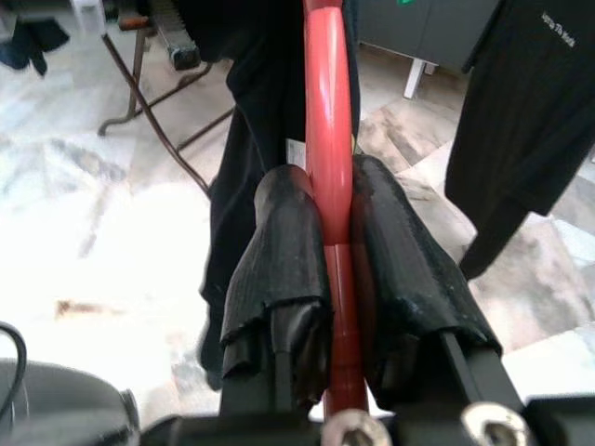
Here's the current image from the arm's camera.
How far from the camera would you say point (506, 330) is?
A) 185.0 centimeters
B) 46.1 centimeters
C) 92.4 centimeters

C)

point (41, 316) vs point (418, 137), which is further away
A) point (41, 316)
B) point (418, 137)

B)

Is point (546, 404) set back farther from the camera than point (103, 205)?
A) No
B) Yes

A)

Could you tell me how far apart point (322, 132) and point (418, 137) really are?
A) 82.6 centimeters
B) 517.4 centimeters
C) 280.7 centimeters
D) 152.3 centimeters

D)

Can you estimate how far point (546, 404) is from point (548, 424)?

0.3 centimeters.

How far away from the viewer does point (322, 132) sit?
A) 15.9 centimeters
B) 30.8 centimeters
C) 8.2 centimeters
D) 60.0 centimeters

C)

What is the true 3D distance from point (506, 330) to point (103, 205)?
A) 255.4 centimeters
B) 124.7 centimeters
C) 60.9 centimeters

B)

